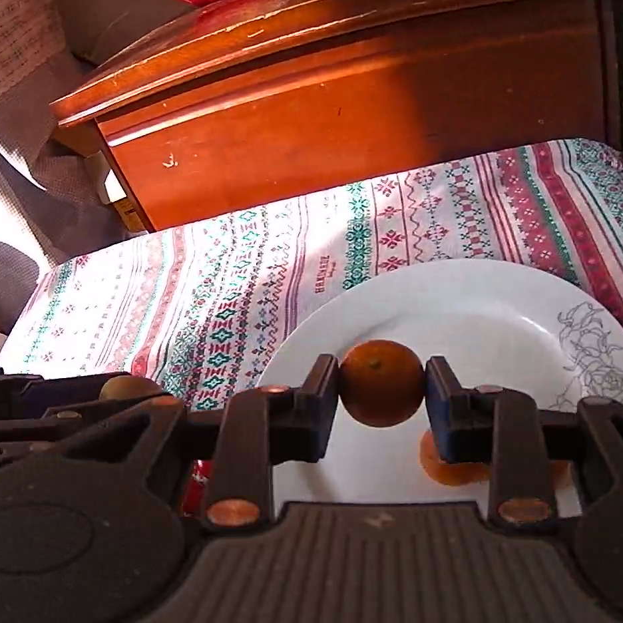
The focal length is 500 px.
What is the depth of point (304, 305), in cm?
32.7
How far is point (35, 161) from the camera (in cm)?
51.7
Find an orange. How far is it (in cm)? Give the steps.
Pixel: (383, 381)
Edges: (382, 340), (382, 426)
Size in pixels = 426 - 340 = 86 px
Real size ≈ 2.4 cm
Depth = focal length · real size / size in pixels = 500 · 2.4 / 86 = 14.0 cm
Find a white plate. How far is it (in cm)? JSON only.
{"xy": [505, 324], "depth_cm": 26.9}
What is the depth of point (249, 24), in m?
0.316
